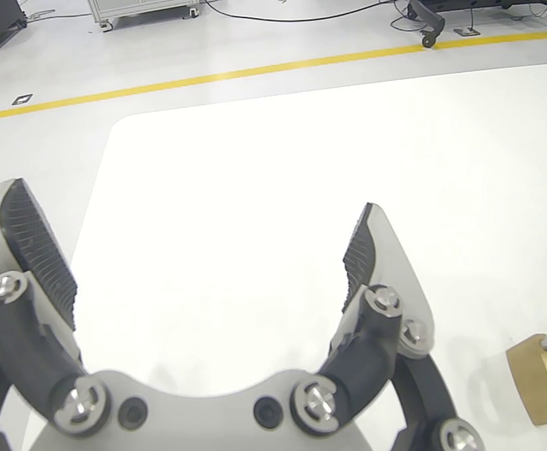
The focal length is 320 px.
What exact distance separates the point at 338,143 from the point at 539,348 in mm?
244

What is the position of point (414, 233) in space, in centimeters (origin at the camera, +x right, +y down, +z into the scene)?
(11.9, 0.6, 30.1)

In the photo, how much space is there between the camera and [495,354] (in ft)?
0.795

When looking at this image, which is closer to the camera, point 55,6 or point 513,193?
point 513,193

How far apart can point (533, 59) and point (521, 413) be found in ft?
7.591

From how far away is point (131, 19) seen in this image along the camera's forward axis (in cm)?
271.8

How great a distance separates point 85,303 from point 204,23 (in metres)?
2.897

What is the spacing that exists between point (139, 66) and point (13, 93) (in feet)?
3.241

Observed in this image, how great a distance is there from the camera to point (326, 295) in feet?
0.872

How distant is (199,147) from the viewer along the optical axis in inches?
14.65

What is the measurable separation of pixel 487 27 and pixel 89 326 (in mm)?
2784

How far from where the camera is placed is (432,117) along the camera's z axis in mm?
401

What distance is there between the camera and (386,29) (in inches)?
85.93

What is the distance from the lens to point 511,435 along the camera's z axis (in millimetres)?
214

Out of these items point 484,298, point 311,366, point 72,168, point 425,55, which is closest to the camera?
point 311,366

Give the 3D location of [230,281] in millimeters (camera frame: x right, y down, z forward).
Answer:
(-36, 47, 270)

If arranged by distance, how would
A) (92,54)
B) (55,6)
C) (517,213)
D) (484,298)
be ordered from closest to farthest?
(484,298), (517,213), (92,54), (55,6)

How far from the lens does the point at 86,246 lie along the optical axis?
0.930ft

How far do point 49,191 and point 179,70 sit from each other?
47.26 inches

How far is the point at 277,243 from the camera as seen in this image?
29.4 cm

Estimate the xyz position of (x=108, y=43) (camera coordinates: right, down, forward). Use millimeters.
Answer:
(-1390, -1555, 2386)

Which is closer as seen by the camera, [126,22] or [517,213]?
[517,213]

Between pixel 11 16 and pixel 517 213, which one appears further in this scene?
pixel 11 16
